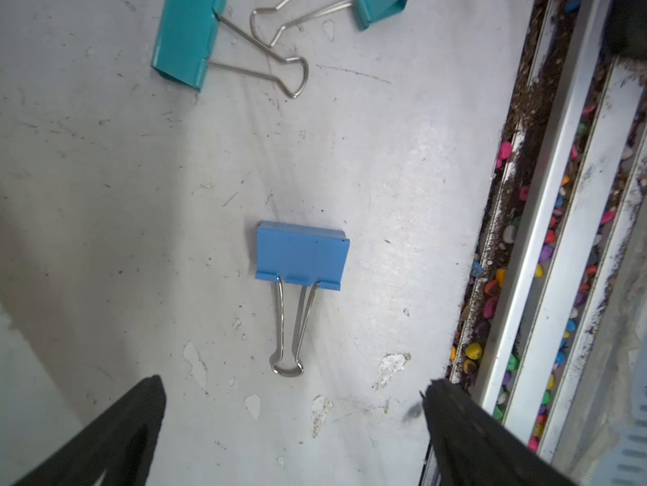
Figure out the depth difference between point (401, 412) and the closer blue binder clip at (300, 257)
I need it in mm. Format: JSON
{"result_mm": 44}
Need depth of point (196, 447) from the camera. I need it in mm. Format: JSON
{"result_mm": 190}
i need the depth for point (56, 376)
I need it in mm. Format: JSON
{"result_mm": 174}
